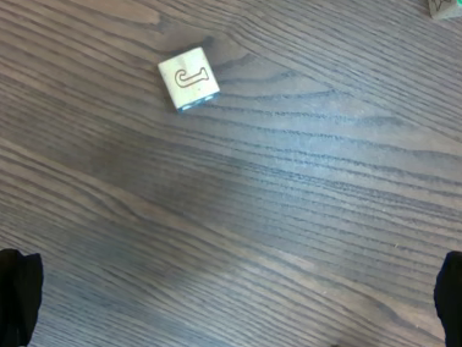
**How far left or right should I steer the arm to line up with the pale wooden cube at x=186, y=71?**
2.3 centimeters left to line up with the pale wooden cube at x=186, y=71.

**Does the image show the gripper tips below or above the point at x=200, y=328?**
In the image, the gripper tips are above the point at x=200, y=328.

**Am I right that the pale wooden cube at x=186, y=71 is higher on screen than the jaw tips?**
Yes.

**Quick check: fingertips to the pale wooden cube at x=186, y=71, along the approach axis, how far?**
16.8 centimeters ahead.

